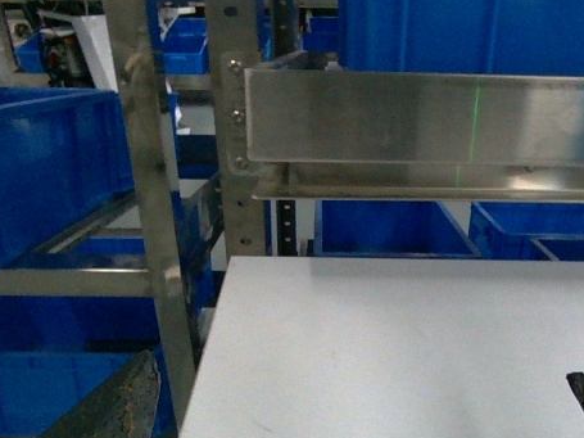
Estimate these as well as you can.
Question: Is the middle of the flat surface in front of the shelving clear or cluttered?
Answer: Clear

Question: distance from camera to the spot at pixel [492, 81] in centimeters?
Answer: About 38.3 centimetres from the camera.

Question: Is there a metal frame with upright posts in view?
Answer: Yes, there is

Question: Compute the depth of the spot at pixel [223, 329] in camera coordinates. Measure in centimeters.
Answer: Looks like 42.7 centimetres.

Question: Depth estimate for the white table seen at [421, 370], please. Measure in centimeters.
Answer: The camera is 37.7 centimetres from the white table seen at [421, 370].

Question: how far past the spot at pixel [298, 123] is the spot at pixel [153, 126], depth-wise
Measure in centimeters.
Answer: I'd say 12.4 centimetres.

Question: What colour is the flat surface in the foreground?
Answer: White

